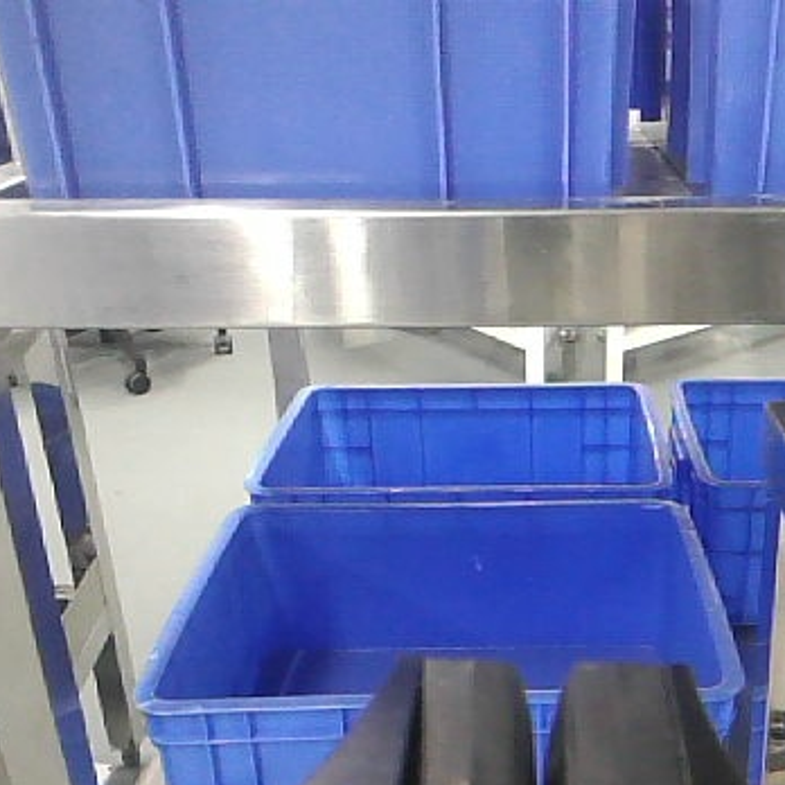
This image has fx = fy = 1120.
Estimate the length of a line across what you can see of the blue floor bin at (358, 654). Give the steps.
Real span ~ 43.7 cm
Endpoints: (146, 713), (703, 559)
Span in the image = sqrt((703 - 146)**2 + (713 - 559)**2) = 578 px
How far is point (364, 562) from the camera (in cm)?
102.5
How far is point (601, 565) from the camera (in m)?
1.046
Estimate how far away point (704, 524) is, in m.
1.068
